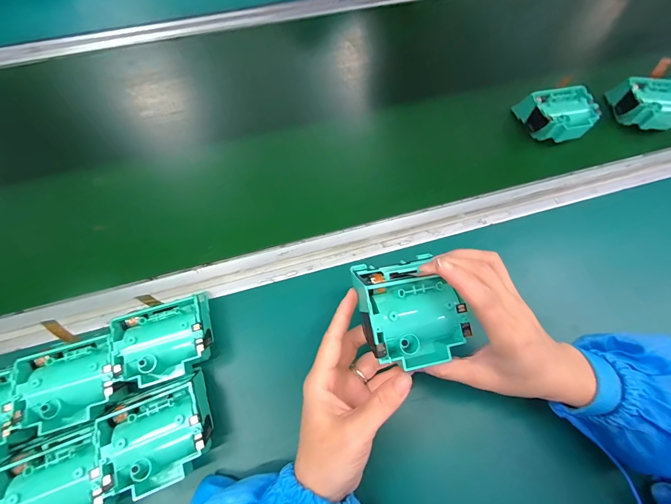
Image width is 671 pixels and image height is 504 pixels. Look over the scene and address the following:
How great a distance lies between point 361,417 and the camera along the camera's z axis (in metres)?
0.21

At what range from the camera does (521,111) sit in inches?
17.46

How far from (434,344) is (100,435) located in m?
0.27

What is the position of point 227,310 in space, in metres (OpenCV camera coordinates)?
(-0.108, 0.058, 0.333)

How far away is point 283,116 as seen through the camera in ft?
2.82

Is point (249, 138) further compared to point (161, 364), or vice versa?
point (249, 138)

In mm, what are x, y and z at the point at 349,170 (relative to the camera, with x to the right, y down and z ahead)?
(36, -216, 881)

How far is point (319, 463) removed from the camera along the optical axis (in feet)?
0.69

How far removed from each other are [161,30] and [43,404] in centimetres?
59.0

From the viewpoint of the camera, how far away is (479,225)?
0.38 metres

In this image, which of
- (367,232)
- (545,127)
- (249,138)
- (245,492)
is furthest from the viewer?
(249,138)

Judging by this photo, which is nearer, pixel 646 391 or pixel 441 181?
pixel 646 391

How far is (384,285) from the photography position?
0.24m

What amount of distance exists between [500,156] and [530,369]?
1.869ft

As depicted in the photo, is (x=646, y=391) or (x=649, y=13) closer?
(x=646, y=391)

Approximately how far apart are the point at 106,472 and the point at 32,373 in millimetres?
106

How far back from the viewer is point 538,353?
0.717 ft

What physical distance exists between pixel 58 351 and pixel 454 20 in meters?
0.74

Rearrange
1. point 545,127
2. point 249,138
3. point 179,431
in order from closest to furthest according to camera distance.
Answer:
point 179,431 < point 545,127 < point 249,138

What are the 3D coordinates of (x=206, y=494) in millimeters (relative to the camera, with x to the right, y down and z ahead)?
(-93, 175, 239)

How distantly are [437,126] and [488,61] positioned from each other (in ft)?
0.52

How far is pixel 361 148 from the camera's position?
33.26 inches

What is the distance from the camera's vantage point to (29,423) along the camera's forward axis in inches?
10.07
